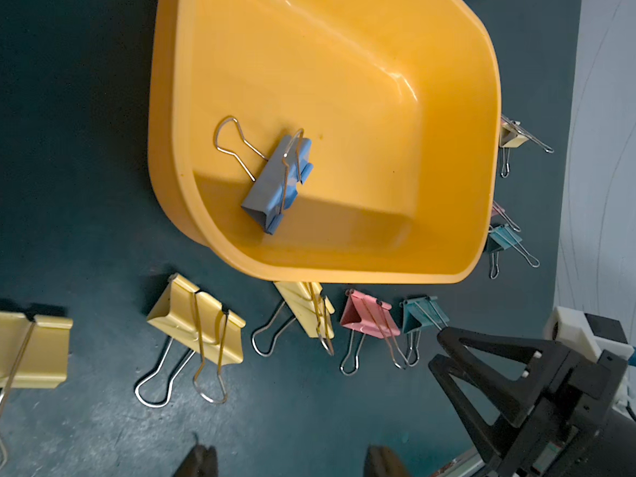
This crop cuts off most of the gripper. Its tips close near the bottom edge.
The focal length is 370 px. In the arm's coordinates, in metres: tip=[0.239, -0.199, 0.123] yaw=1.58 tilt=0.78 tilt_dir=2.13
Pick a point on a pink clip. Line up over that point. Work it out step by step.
Pink clip: at (365, 316)
Spot straight below the gripper: (144, 351)
Error right in the image ≈ 0.154 m
Error up in the image ≈ -0.002 m
Image right, in the arm's axes = (cos(yaw), sin(yaw)) = (cos(1.58), sin(1.58)) = (-0.009, 1.000)
Image up, in the arm's axes = (-sin(yaw), cos(yaw)) = (-1.000, -0.009)
Move = error right · image right + error up · image up = 0.154 · (-0.009, 1.000) + (-0.002) · (-1.000, -0.009) = (0.001, 0.154) m
New position = tip + move = (0.239, -0.199) + (0.001, 0.154) = (0.240, -0.045) m
Distance to move = √(0.001² + 0.154²) = 0.154 m
Lined up to begin with (within 0.02 m)? 0.154 ≥ 0.02, so no
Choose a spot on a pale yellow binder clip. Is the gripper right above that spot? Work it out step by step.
Pale yellow binder clip: at (187, 313)
Spot straight below the gripper: (144, 351)
Error right in the image ≈ 0.016 m
Error up in the image ≈ 0.019 m
Image right, in the arm's axes = (cos(yaw), sin(yaw)) = (cos(1.58), sin(1.58)) = (-0.009, 1.000)
Image up, in the arm's axes = (-sin(yaw), cos(yaw)) = (-1.000, -0.009)
Move = error right · image right + error up · image up = 0.016 · (-0.009, 1.000) + 0.019 · (-1.000, -0.009) = (-0.019, 0.016) m
New position = tip + move = (0.239, -0.199) + (-0.019, 0.016) = (0.220, -0.183) m
Distance to move = √((-0.019)² + 0.016²) = 0.025 m
Lined up (within 0.02 m)? 0.025 ≥ 0.02, so no
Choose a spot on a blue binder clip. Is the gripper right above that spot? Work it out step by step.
Blue binder clip: at (274, 191)
Spot straight below the gripper: (144, 351)
Error right in the image ≈ 0.067 m
Error up in the image ≈ 0.077 m
Image right, in the arm's axes = (cos(yaw), sin(yaw)) = (cos(1.58), sin(1.58)) = (-0.009, 1.000)
Image up, in the arm's axes = (-sin(yaw), cos(yaw)) = (-1.000, -0.009)
Move = error right · image right + error up · image up = 0.067 · (-0.009, 1.000) + 0.077 · (-1.000, -0.009) = (-0.078, 0.066) m
New position = tip + move = (0.239, -0.199) + (-0.078, 0.066) = (0.161, -0.133) m
Distance to move = √((-0.078)² + 0.066²) = 0.102 m
Lined up (within 0.02 m)? 0.102 ≥ 0.02, so no
